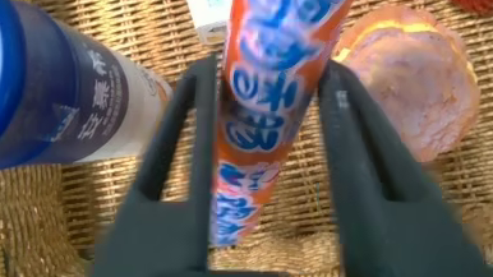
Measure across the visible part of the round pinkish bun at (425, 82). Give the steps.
True span ≈ 7.4 cm
Opposite edges: (369, 13), (466, 133)
Span in pixels = √((466 - 369)² + (133 - 13)²) = 154 px
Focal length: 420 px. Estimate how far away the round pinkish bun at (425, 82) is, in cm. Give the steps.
Depth = focal length × true span / span in pixels = 420 × 7.4 / 154 = 20.2 cm
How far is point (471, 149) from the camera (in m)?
0.232
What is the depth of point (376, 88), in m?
0.186
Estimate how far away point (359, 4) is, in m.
0.249
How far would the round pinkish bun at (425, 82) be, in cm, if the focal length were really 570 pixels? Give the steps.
Depth = focal length × true span / span in pixels = 570 × 7.4 / 154 = 27.4 cm
